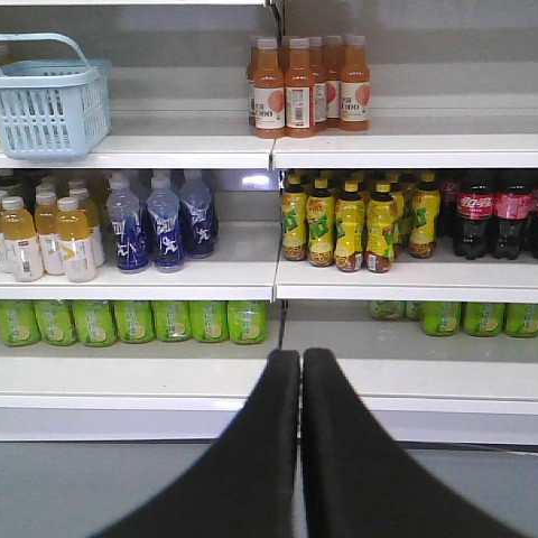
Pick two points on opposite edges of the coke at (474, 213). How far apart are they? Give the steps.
Physical size ≈ 7.6 cm
Edges: (456, 211), (490, 216)
Size in the image = √((490 - 456)² + (216 - 211)²) = 34 px
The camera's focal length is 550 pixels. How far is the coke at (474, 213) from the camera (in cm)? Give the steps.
Distance from the camera = focal length × physical size / size in the image = 550 × 7.6 / 34 = 122.9 cm
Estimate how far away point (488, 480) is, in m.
1.232
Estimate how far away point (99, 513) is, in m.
1.156
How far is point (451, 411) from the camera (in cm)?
126.2
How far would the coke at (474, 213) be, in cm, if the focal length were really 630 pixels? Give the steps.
Distance from the camera = focal length × physical size / size in the image = 630 × 7.6 / 34 = 140.8 cm
